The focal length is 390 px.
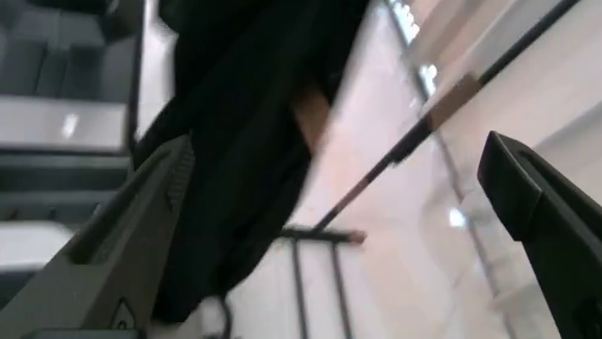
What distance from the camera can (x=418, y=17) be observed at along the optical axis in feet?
7.462

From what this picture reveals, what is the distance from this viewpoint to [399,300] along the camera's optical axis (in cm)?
130.8

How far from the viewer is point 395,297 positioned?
130.7cm

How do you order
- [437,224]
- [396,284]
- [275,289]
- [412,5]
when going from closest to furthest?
[275,289] → [396,284] → [437,224] → [412,5]

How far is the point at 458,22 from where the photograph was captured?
1.870 m

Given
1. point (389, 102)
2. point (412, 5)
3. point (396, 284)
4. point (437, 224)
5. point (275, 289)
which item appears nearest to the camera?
point (275, 289)

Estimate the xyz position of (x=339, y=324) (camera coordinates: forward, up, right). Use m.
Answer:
(1.164, -0.457, 0.114)

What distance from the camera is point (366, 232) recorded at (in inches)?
55.42

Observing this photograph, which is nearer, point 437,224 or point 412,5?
point 437,224

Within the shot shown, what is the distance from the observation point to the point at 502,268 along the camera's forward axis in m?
1.515

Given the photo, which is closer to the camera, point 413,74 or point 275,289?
point 275,289

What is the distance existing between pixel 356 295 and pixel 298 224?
0.946 ft

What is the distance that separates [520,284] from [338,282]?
732 mm

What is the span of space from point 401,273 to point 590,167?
2.398ft

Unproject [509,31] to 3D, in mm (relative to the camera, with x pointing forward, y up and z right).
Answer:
(1539, 562, 850)

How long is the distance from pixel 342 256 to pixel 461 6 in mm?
1343

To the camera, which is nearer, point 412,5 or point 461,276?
point 461,276

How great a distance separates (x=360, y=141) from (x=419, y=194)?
0.337 metres

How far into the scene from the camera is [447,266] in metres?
1.491

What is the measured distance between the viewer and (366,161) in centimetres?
162.0

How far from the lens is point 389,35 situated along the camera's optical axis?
231.0 centimetres

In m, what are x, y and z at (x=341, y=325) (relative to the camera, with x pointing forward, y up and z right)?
(1.165, -0.461, 0.121)

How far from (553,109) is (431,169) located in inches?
22.03
